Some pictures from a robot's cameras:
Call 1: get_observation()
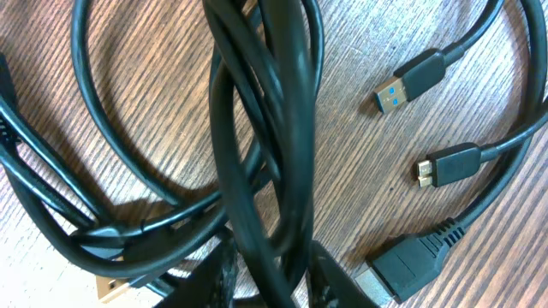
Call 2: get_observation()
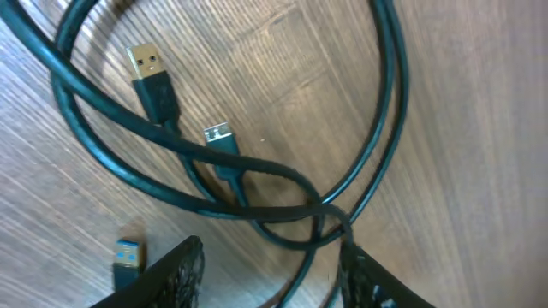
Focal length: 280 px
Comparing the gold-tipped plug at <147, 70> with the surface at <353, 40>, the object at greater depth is the surface at <353, 40>.
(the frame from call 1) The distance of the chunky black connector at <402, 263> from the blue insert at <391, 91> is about 0.075 metres.
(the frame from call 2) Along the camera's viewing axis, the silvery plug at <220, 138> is 0.137 metres out.
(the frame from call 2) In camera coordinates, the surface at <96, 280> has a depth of 0.139 metres.
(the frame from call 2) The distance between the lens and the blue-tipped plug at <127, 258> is 0.140 metres.
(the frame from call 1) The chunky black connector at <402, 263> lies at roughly 0.119 metres from the camera.
